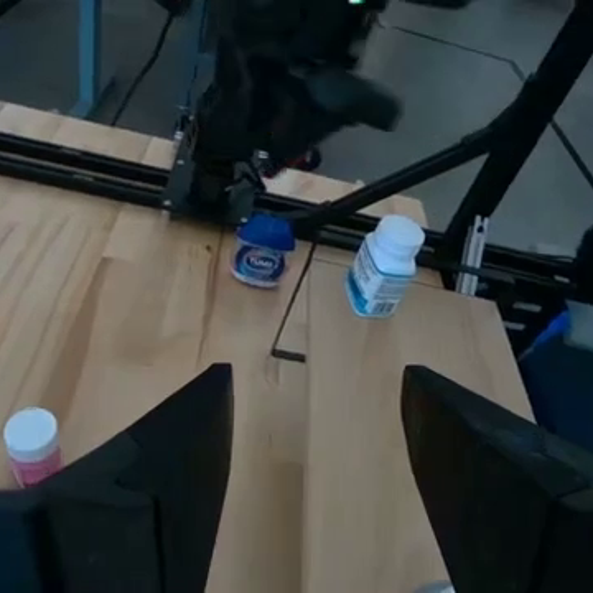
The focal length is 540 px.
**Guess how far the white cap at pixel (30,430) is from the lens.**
The white cap at pixel (30,430) lies at roughly 0.411 meters from the camera.

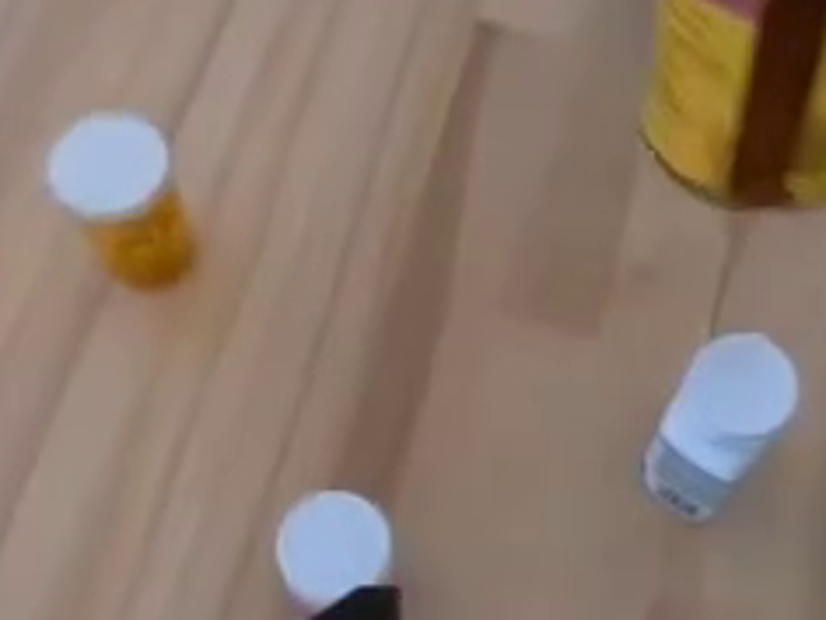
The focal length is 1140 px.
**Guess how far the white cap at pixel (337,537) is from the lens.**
The white cap at pixel (337,537) lies at roughly 0.379 meters from the camera.

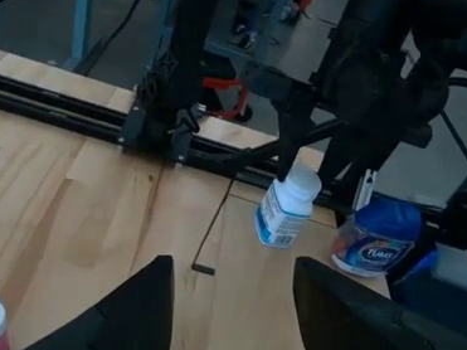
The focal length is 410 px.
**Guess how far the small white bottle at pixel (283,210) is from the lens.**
The small white bottle at pixel (283,210) lies at roughly 0.411 meters from the camera.

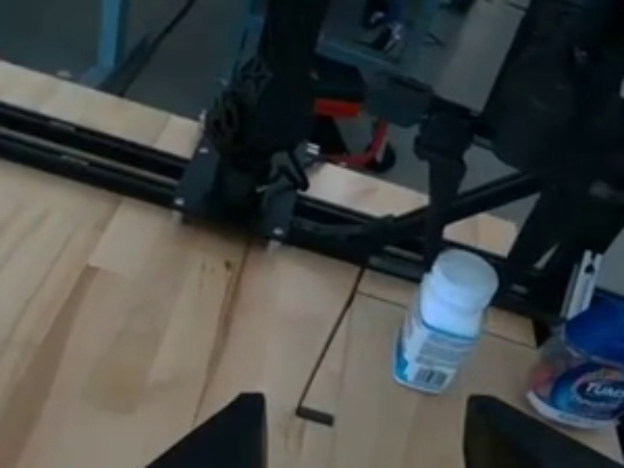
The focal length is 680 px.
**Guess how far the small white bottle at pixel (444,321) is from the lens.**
The small white bottle at pixel (444,321) lies at roughly 0.406 meters from the camera.

